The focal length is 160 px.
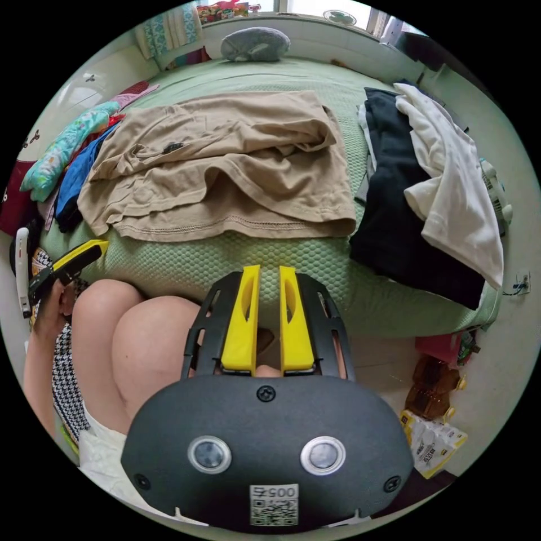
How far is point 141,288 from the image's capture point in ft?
0.649

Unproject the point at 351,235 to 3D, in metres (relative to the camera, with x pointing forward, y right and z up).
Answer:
(0.161, 0.090, 0.043)

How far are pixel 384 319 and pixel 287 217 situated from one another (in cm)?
18.3

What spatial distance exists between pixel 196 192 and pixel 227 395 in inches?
8.26

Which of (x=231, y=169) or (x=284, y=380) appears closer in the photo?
(x=284, y=380)

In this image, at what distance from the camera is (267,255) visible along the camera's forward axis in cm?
16.7

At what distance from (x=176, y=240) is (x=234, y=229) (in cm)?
7.6

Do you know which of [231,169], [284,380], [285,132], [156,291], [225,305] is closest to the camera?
[284,380]

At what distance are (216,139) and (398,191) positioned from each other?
26.8 cm

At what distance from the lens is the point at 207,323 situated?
0.075m

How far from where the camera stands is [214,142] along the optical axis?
0.631ft

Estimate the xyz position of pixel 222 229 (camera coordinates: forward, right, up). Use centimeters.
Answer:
(16.6, -5.4, 4.9)

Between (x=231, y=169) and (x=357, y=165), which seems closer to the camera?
(x=231, y=169)

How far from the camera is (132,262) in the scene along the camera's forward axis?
17.8 cm

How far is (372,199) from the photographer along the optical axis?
0.121 meters

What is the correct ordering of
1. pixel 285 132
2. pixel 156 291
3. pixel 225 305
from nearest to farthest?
pixel 225 305 < pixel 285 132 < pixel 156 291

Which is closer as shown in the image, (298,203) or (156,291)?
(298,203)

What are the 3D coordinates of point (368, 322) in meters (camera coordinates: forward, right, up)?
(0.180, 0.130, -0.064)

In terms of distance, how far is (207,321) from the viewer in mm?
76

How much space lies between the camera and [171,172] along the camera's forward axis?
18.3 centimetres

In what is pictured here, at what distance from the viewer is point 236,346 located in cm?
6.6

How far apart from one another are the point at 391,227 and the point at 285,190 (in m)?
0.116

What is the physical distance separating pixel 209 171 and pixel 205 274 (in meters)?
0.116
